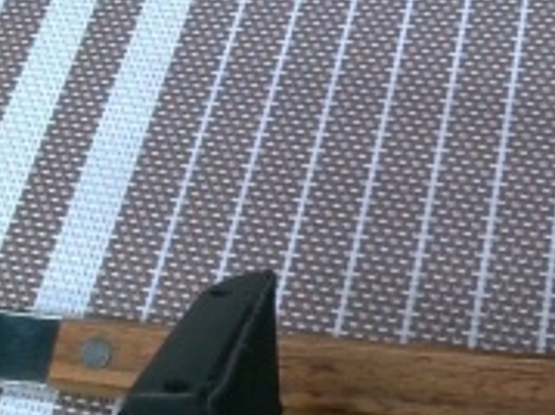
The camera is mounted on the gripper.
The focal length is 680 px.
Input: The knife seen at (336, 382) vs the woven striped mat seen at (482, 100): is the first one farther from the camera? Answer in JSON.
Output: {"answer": false}
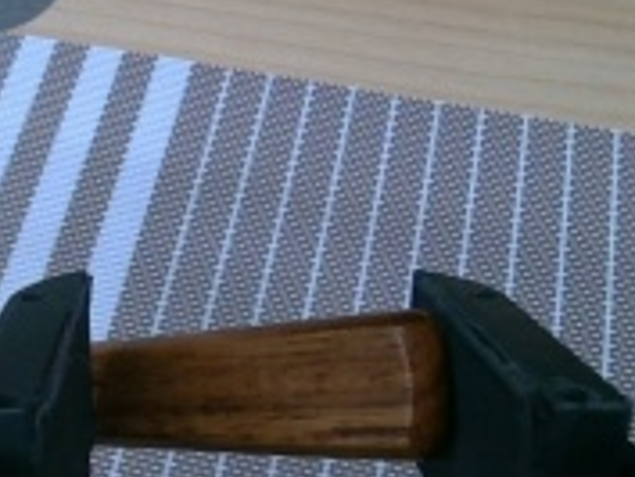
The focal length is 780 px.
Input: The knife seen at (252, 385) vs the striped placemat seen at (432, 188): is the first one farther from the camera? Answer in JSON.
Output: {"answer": false}
